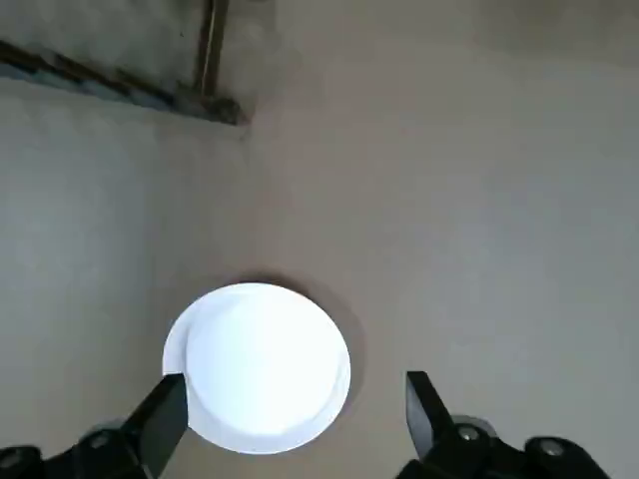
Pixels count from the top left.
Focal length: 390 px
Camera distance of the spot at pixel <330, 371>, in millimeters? ~395 mm
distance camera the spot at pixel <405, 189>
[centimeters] ~35.9 cm
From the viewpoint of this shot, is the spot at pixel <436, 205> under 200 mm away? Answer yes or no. no
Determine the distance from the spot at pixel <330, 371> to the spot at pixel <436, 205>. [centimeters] ~19.7 cm
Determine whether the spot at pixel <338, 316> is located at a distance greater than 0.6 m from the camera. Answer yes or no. no
